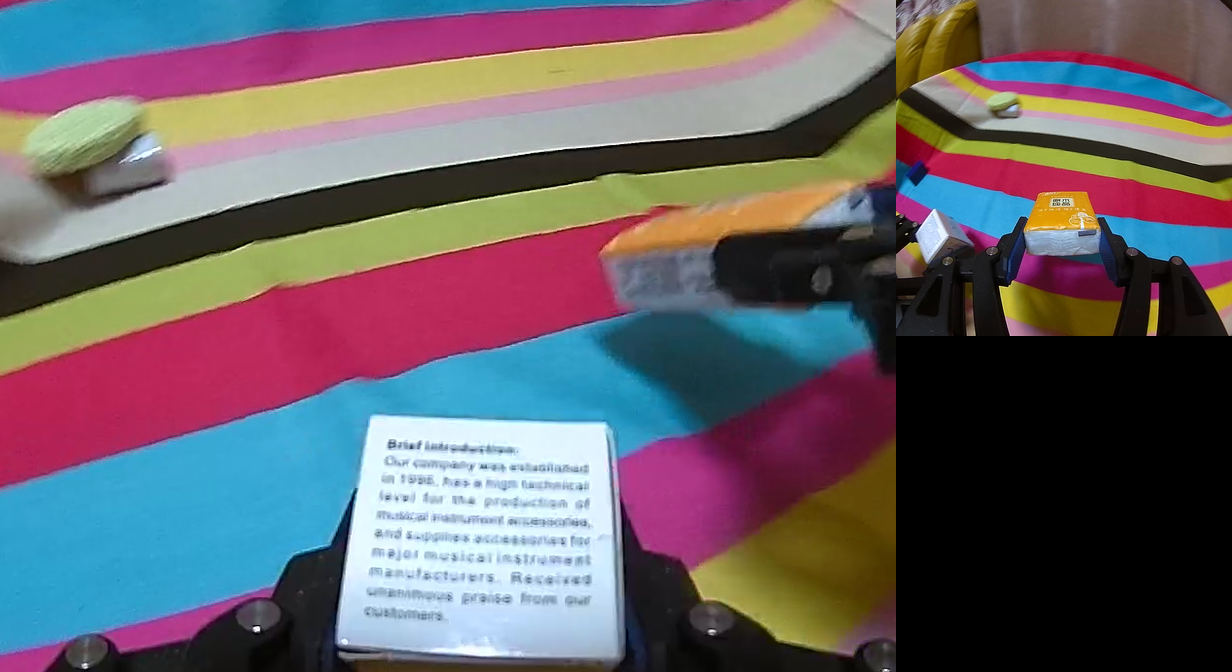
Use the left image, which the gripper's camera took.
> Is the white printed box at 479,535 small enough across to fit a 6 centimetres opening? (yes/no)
yes
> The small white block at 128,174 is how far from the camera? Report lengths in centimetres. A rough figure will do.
30 centimetres
